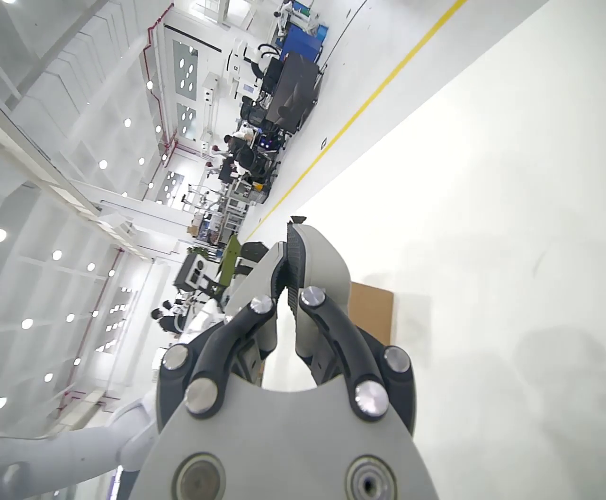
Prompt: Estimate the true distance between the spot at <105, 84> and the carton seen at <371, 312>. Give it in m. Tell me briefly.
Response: Straight line: 5.92 metres.

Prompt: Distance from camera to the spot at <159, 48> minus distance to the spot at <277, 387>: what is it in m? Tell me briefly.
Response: It's 4.33 metres farther away.

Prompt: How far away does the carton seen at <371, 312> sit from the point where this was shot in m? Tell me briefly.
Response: 0.31 metres or so.

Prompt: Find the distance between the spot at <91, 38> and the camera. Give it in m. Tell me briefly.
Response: Close to 3.18 metres.

